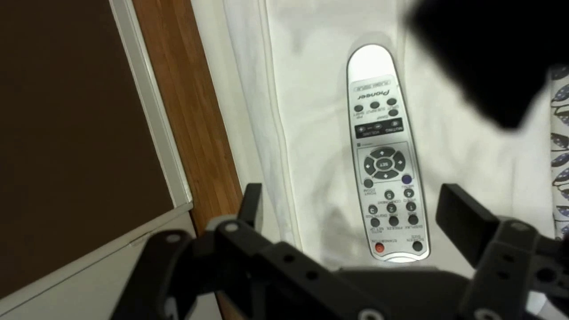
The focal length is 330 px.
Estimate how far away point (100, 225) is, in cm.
140.7
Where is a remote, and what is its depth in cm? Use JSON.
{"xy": [386, 166], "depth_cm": 24.5}
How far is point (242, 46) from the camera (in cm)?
30.2
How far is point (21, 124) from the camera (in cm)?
114.1
